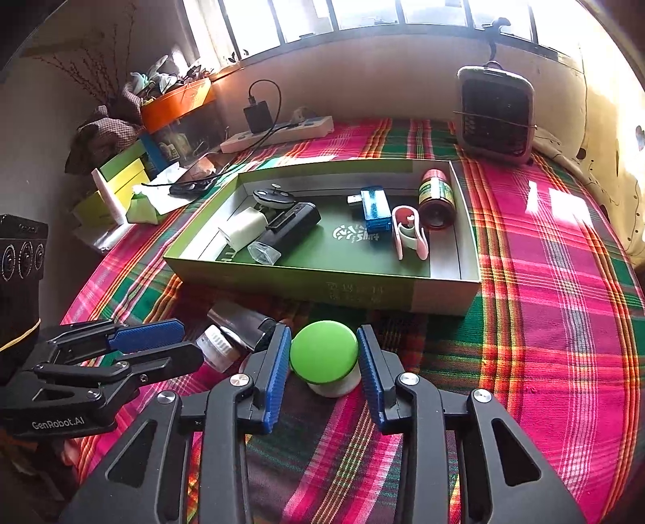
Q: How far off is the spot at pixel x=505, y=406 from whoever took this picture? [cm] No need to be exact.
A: 9 cm
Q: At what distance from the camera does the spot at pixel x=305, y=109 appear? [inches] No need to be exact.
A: 18 in
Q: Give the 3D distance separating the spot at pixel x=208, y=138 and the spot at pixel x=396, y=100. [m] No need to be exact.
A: 0.52 m
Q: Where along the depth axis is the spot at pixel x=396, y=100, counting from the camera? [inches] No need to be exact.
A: 16 in
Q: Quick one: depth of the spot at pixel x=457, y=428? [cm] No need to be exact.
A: 6 cm
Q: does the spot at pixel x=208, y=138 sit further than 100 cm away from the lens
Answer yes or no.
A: no
